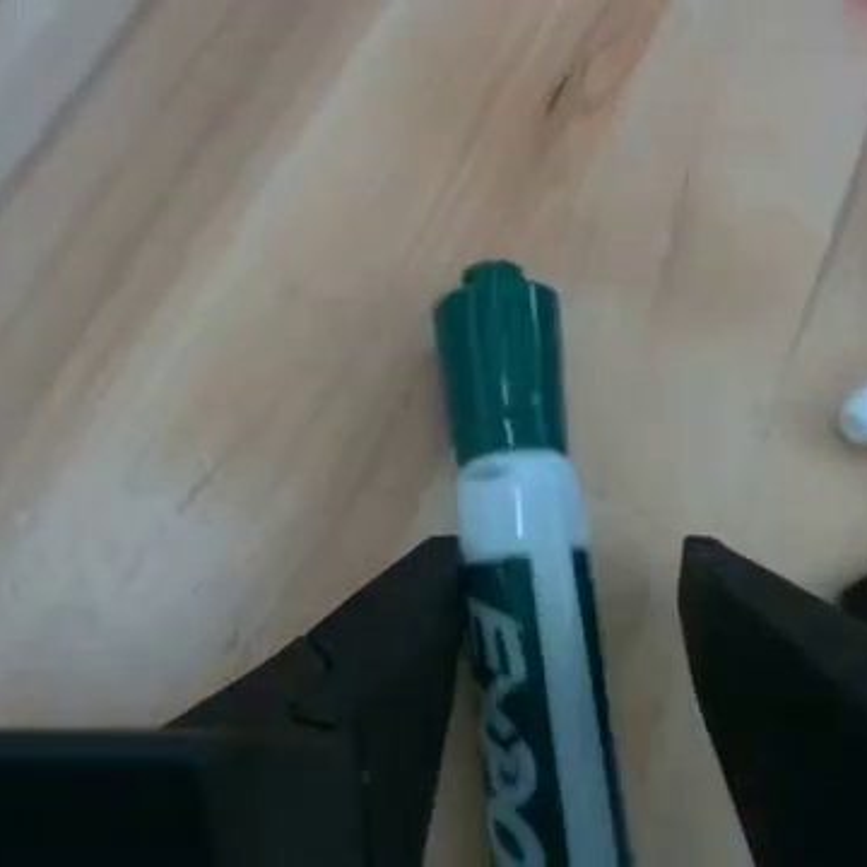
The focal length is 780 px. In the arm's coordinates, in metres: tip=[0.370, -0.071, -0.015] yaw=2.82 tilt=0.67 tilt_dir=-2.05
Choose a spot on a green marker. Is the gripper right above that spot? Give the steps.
Green marker: at (547, 738)
Going straight down, the gripper lands at: (573, 577)
Error right in the image ≈ -0.006 m
Error up in the image ≈ -0.021 m
Image right, in the arm's axes = (cos(yaw), sin(yaw)) = (cos(2.82), sin(2.82)) = (-0.949, 0.316)
Image up, in the arm's axes = (-sin(yaw), cos(yaw)) = (-0.316, -0.949)
Move = error right × image right + error up × image up = -0.006 × (-0.949, 0.316) + (-0.021) × (-0.316, -0.949) = (0.012, 0.018) m
New position = tip + move = (0.370, -0.071) + (0.012, 0.018) = (0.382, -0.053) m
Length of the move = √(0.012² + 0.018²) = 0.022 m
Lined up (within 0.02 m)? 0.022 ≥ 0.02, so no
